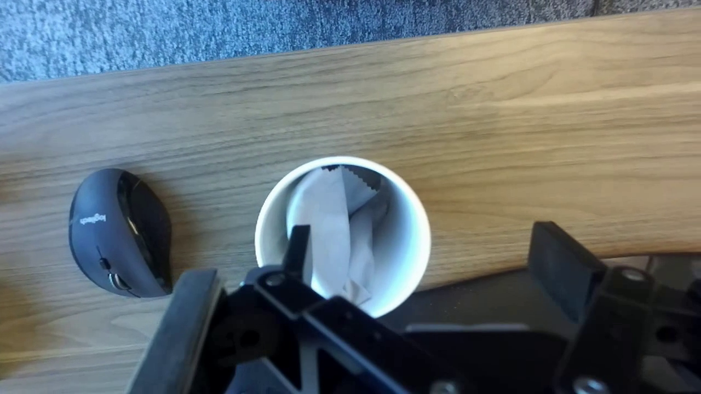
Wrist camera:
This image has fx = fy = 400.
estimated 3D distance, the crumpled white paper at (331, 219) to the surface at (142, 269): 16 cm
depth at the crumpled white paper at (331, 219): 22 cm
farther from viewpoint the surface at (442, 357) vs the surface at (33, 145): the surface at (33, 145)
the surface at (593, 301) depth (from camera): 10 cm
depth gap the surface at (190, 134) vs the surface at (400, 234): 6 cm
